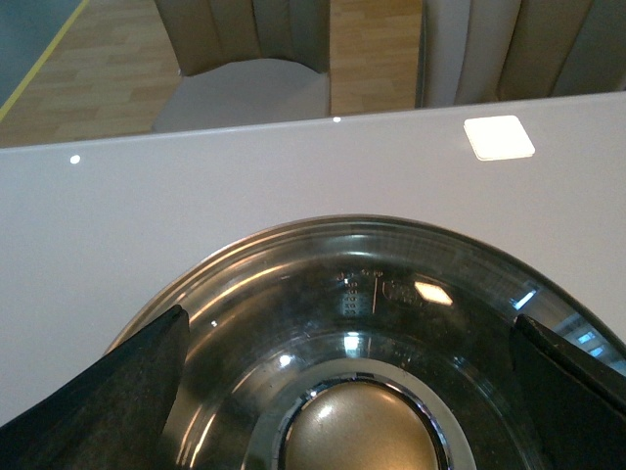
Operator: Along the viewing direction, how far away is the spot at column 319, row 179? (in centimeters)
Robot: 44 centimeters.
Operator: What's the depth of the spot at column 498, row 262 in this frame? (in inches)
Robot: 7 inches.
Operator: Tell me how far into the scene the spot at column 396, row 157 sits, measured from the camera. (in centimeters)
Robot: 46 centimeters.
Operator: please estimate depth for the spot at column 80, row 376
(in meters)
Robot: 0.07 meters.
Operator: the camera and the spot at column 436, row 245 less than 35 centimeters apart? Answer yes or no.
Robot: Yes.
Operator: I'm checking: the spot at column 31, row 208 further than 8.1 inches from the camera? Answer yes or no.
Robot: Yes.
